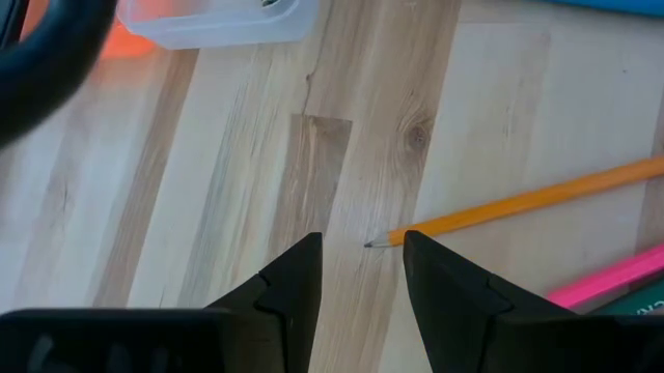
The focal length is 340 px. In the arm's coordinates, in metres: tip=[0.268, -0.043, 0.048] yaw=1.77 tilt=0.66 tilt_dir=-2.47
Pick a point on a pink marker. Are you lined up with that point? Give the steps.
Pink marker: at (613, 279)
Going straight down, the gripper lands at: (397, 255)
Error right in the picture ≈ 0.085 m
Error up in the picture ≈ -0.011 m
Picture right, in the arm's axes = (cos(yaw), sin(yaw)) = (cos(1.77), sin(1.77)) = (-0.198, 0.980)
Picture up, in the arm's axes = (-sin(yaw), cos(yaw)) = (-0.980, -0.198)
Move = error right × picture right + error up × picture up = 0.085 × (-0.198, 0.980) + (-0.011) × (-0.980, -0.198) = (-0.006, 0.085) m
Goal = tip + move = (0.268, -0.043) + (-0.006, 0.085) = (0.262, 0.042) m
Length of the move = √((-0.006)² + 0.085²) = 0.085 m
Lined up (within 0.02 m)? 0.085 ≥ 0.02, so no
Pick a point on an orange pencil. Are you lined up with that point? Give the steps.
Orange pencil: at (520, 203)
Going straight down, the gripper lands at: (397, 255)
Error right in the picture ≈ 0.056 m
Error up in the picture ≈ 0.021 m
Picture right, in the arm's axes = (cos(yaw), sin(yaw)) = (cos(1.77), sin(1.77)) = (-0.198, 0.980)
Picture up, in the arm's axes = (-sin(yaw), cos(yaw)) = (-0.980, -0.198)
Move = error right × picture right + error up × picture up = 0.056 × (-0.198, 0.980) + 0.021 × (-0.980, -0.198) = (-0.032, 0.051) m
Goal = tip + move = (0.268, -0.043) + (-0.032, 0.051) = (0.236, 0.008) m
Length of the move = √((-0.032)² + 0.051²) = 0.060 m
Lined up (within 0.02 m)? 0.060 ≥ 0.02, so no
